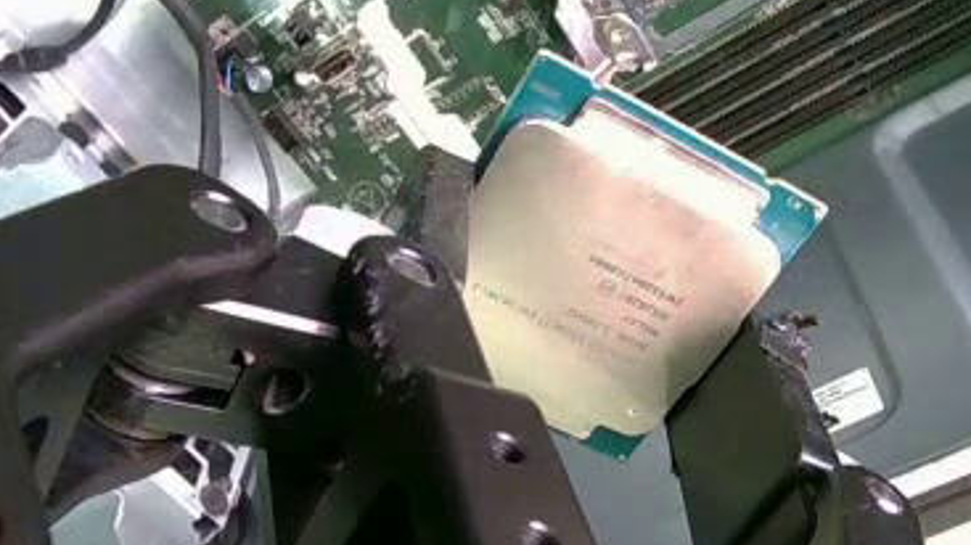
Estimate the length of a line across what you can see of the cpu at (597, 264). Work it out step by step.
Actual span ≈ 4.1 cm
Endpoints: (471, 195), (731, 338)
Span in pixels = sqrt((731 - 471)^2 + (338 - 195)^2) = 297 px
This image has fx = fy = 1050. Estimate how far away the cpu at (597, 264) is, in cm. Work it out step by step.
Depth = focal length * actual span / span in pixels = 1050 * 4.1 / 297 = 14.5 cm
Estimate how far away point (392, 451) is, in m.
0.09
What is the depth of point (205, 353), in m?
0.10
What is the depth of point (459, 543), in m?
0.08
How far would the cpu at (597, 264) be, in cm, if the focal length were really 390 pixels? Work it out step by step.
Depth = focal length * actual span / span in pixels = 390 * 4.1 / 297 = 5.4 cm
